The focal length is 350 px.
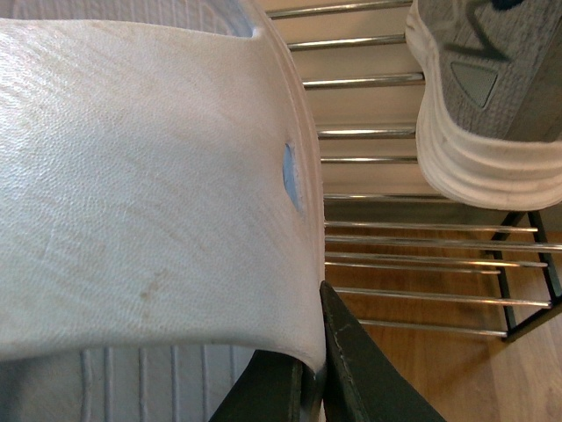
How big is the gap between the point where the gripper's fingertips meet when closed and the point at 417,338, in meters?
0.59

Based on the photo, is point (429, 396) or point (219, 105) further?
point (429, 396)

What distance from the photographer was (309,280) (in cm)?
7.7

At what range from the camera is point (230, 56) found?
0.08 metres

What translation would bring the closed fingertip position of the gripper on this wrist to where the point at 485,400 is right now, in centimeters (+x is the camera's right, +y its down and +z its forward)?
(31.1, 26.7, 44.0)

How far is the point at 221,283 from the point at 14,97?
0.05 m

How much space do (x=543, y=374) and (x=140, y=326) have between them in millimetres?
695

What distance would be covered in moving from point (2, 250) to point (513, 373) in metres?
0.70

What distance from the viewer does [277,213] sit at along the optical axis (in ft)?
0.23

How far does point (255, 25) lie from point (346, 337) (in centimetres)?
7.9

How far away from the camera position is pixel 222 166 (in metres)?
0.07

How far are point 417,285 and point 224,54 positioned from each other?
2.144ft

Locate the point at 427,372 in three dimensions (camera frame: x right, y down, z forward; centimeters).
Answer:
(24.2, 26.1, 57.6)

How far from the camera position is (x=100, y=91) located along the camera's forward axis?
6.3cm

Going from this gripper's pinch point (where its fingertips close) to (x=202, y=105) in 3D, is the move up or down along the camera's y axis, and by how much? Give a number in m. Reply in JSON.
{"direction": "up", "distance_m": 0.044}

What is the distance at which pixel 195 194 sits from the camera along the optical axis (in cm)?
6.2

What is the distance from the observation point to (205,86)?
0.07 metres

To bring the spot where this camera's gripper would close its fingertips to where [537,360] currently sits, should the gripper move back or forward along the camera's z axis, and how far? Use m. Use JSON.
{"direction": "forward", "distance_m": 0.457}

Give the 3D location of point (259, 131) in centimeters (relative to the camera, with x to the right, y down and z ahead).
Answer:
(-0.5, -1.7, 7.3)

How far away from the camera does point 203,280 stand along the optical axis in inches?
2.33

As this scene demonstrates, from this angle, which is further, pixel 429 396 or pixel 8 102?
pixel 429 396

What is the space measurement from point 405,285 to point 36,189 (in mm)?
668

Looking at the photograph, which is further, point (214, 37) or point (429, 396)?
point (429, 396)

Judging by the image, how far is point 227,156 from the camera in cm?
6.6

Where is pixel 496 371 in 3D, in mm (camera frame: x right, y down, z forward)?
(349, 253, 561)
